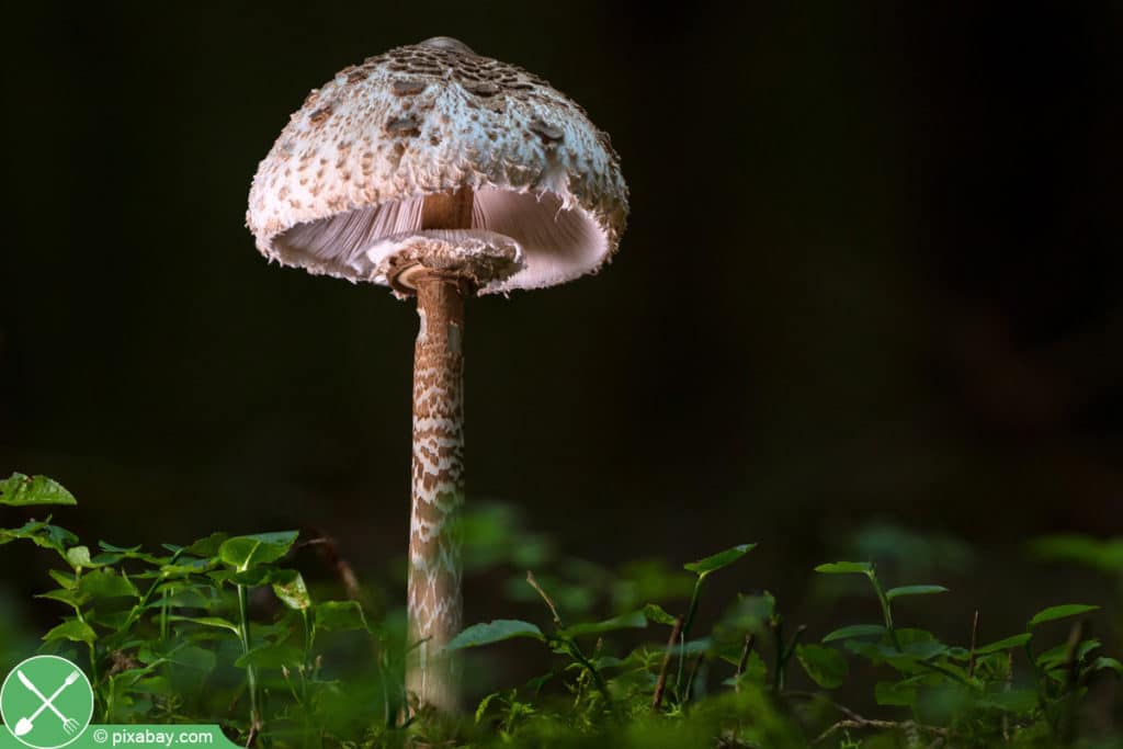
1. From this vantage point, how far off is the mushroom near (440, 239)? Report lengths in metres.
~0.641 m
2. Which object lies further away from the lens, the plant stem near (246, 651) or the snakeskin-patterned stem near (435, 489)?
the snakeskin-patterned stem
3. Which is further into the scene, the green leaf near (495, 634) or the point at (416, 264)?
the point at (416, 264)
